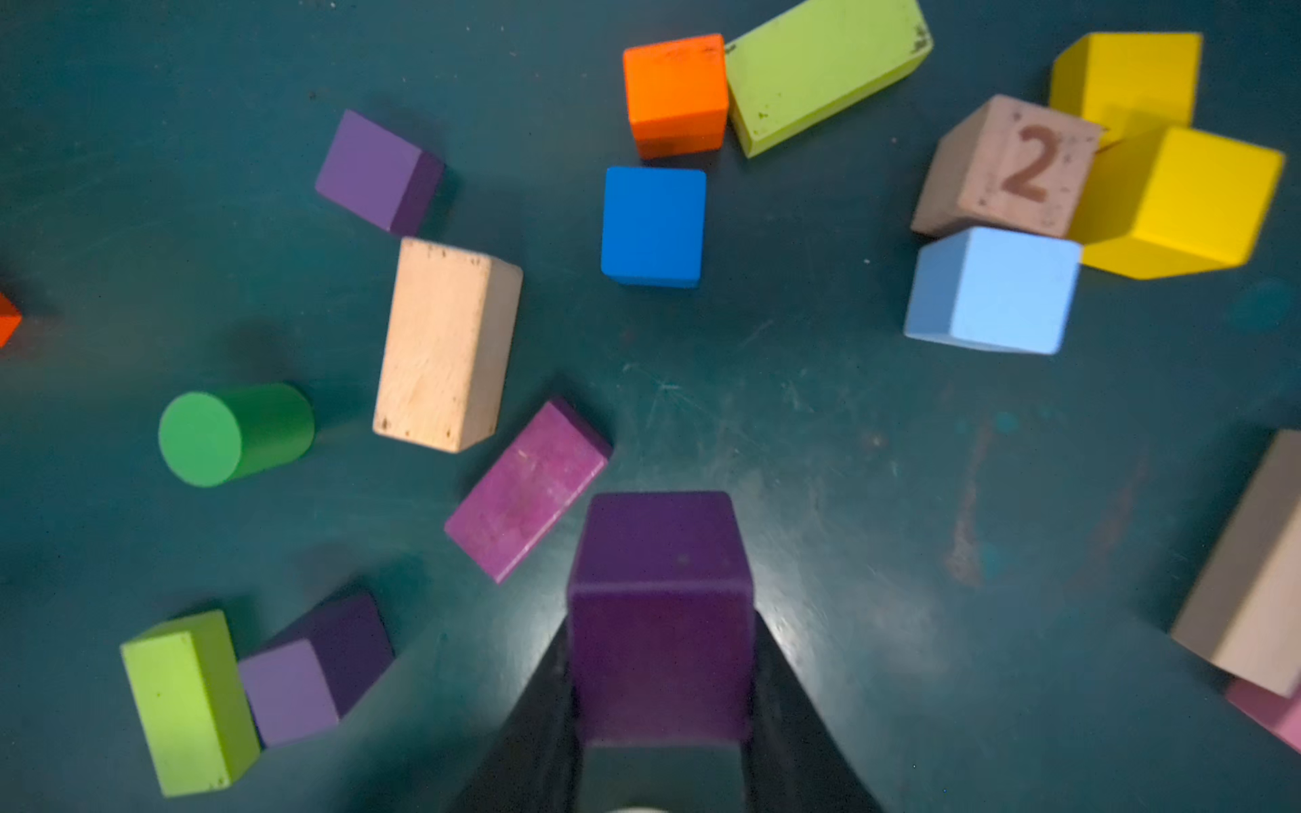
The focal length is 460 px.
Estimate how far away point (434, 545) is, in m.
0.178
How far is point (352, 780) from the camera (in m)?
0.188
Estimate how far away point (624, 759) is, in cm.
17.8
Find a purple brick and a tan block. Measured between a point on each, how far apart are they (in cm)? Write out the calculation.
Purple brick: at (661, 585), depth ≈ 7.2 cm
Tan block: at (458, 289), depth ≈ 14.0 cm
Difference across the image ≈ 8.3 cm
Depth difference = 14.0 - 7.2 = 6.8 cm
Straight-line distance = √(difference across the image² + depth difference²) = √(8.3² + 6.8²) = 10.7 cm
